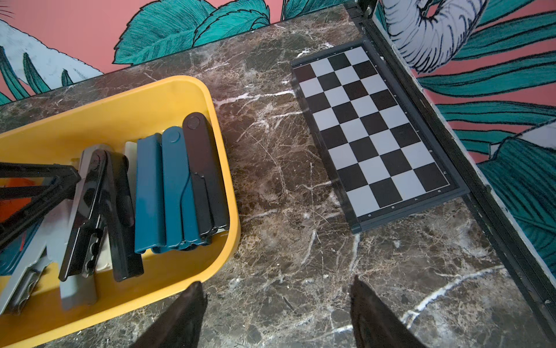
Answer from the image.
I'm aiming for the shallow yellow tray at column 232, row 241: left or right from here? To reach the shallow yellow tray at column 232, row 241, the hand has to go left.
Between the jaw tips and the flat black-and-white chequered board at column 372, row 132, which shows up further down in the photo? In the photo, the jaw tips appear further down.
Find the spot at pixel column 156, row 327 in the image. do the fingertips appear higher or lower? In the image, the fingertips appear higher than the spot at pixel column 156, row 327.
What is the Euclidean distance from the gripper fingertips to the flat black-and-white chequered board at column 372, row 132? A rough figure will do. The flat black-and-white chequered board at column 372, row 132 lies roughly 22 centimeters from the fingertips.
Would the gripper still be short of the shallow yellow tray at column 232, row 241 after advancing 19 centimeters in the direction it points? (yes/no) no
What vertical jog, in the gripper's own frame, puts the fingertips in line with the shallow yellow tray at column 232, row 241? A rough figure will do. The up/down move of the end effector in its own frame that lines it up with the shallow yellow tray at column 232, row 241 is 4 centimeters down.
